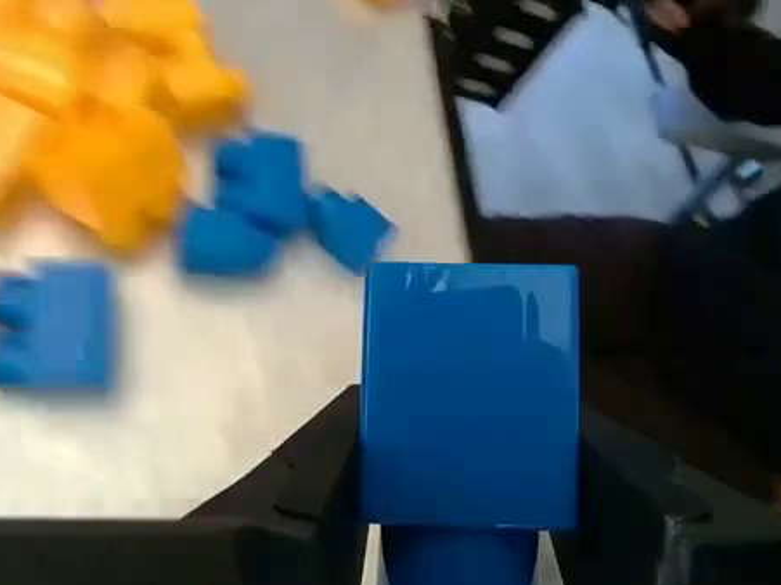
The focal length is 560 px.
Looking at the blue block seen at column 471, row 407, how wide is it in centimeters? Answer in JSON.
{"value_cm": 3.4}
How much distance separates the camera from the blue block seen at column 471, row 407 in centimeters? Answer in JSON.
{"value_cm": 8.8}
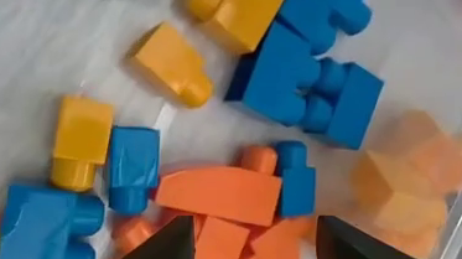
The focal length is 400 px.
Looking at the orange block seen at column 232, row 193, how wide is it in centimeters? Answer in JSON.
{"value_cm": 3.5}
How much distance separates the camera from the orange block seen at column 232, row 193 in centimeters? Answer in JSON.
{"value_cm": 29.1}
